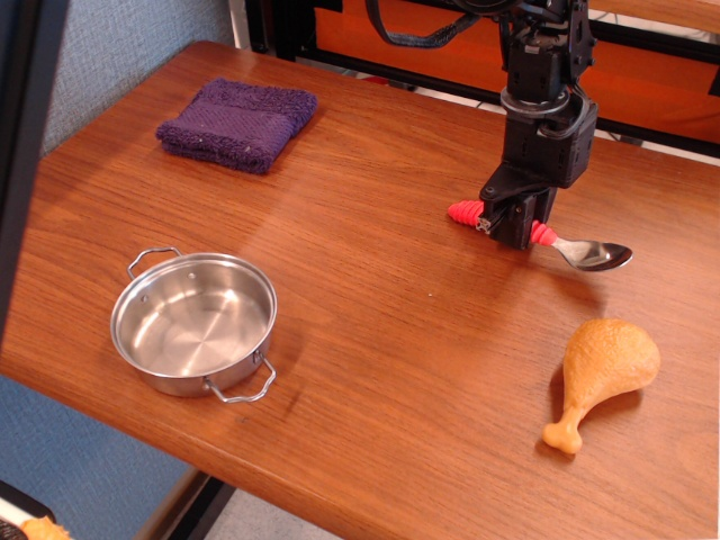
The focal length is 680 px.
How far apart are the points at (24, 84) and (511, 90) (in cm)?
31.9
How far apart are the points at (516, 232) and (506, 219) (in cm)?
1.1
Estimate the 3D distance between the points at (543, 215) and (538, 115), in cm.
9.8
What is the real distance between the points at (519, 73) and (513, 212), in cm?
8.8
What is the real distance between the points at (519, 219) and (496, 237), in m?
0.04
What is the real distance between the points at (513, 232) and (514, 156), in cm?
5.6
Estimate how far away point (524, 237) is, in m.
0.45
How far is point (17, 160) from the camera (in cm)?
14.3
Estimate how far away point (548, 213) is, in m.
0.47
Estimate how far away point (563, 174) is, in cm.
41.4
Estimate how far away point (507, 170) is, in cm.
43.2
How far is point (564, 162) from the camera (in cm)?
40.8
